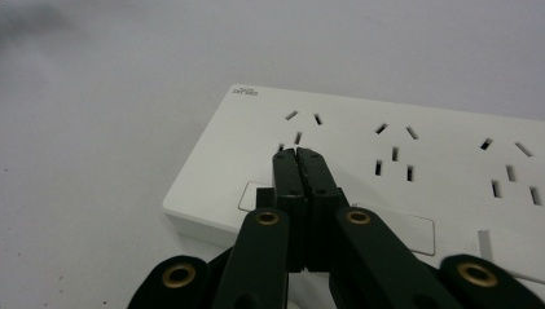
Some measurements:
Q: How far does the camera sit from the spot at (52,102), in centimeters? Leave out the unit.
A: 20.8
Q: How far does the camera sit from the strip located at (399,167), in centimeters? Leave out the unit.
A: 11.8
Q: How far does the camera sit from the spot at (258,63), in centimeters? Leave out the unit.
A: 21.4
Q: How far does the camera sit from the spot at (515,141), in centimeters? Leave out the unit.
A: 12.1
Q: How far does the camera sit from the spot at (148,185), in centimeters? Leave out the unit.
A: 15.4
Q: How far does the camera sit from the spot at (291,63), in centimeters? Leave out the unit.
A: 21.0
